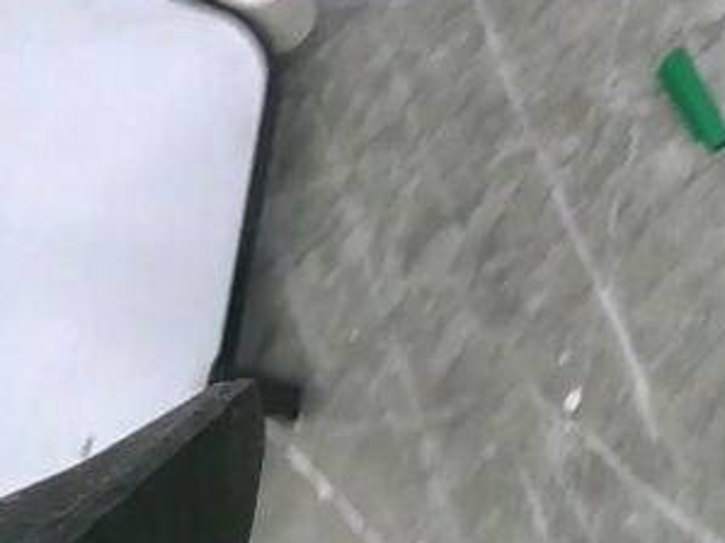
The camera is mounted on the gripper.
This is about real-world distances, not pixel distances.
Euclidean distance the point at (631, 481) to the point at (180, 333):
16 cm
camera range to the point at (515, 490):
36 cm
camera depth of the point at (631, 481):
36 cm
